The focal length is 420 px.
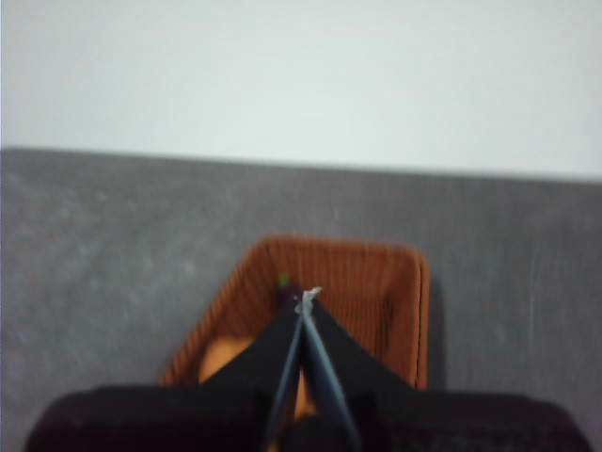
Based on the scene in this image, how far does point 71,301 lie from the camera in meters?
0.500

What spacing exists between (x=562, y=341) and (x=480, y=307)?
8.1 centimetres

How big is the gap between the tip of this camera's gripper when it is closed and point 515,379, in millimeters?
336

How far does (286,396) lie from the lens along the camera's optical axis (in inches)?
3.69

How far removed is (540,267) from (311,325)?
1.637 feet

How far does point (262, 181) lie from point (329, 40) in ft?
0.848

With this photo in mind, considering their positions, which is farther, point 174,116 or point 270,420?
point 174,116

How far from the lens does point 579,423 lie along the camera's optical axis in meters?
0.349

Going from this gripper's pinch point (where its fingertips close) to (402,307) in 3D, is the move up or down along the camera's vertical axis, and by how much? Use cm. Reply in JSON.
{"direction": "down", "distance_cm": 5.5}

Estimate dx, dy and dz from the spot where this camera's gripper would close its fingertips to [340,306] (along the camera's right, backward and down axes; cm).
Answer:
(3.6, -33.7, 6.5)

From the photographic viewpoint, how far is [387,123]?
739 mm

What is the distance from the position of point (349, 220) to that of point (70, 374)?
1.296ft

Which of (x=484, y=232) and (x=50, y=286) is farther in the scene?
(x=484, y=232)

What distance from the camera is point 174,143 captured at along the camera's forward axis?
0.853 metres

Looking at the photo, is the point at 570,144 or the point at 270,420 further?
the point at 570,144

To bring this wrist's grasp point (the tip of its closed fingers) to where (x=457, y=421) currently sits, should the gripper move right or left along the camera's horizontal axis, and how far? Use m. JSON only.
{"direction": "right", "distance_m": 0.019}

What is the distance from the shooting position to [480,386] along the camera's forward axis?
15.07 inches

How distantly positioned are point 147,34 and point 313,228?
0.465 metres

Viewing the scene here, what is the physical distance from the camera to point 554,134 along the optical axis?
2.265 ft

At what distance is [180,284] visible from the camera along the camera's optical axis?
519mm

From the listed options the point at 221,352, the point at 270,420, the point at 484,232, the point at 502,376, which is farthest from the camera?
the point at 484,232

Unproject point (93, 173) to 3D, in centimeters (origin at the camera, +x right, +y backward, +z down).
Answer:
(-40.9, -81.2, -9.7)

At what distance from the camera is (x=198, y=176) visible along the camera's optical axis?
78.6cm

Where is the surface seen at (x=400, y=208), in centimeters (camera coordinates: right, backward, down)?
(14.2, -65.7, -2.5)

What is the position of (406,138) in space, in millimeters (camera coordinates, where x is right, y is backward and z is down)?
(173, -746, -151)

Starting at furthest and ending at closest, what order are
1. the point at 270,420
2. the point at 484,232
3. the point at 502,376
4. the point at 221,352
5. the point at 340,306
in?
the point at 484,232 → the point at 340,306 → the point at 502,376 → the point at 221,352 → the point at 270,420

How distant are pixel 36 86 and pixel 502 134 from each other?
2.907 feet
